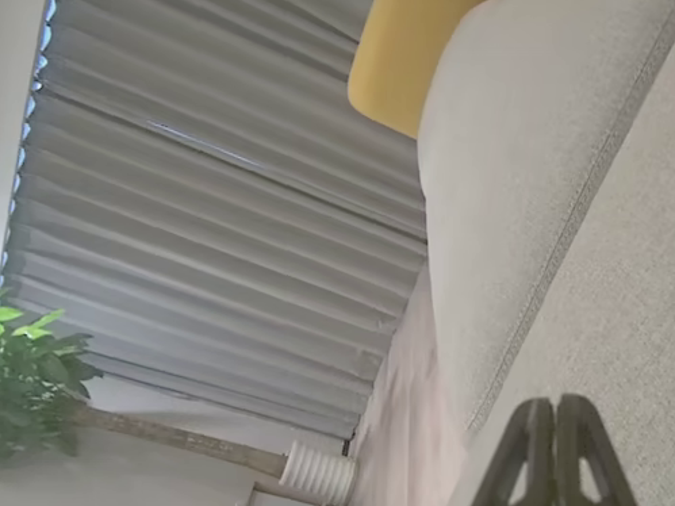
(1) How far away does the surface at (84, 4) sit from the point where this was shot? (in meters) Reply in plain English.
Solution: Depth: 3.67 m.
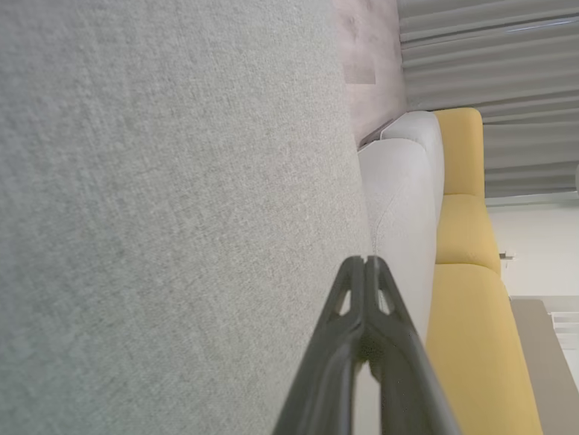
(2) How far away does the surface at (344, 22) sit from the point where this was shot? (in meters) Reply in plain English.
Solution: Depth: 1.64 m.
